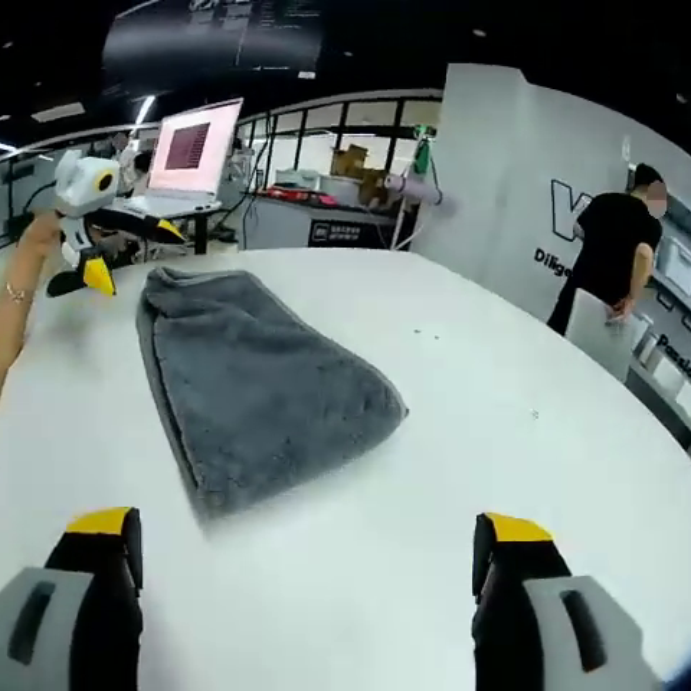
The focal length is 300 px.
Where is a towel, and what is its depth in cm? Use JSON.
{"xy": [258, 382], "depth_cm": 25.5}
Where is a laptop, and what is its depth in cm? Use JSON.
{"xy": [190, 156], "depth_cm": 52.4}
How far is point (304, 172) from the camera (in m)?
2.350
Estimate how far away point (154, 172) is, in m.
0.610
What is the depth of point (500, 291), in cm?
207.8
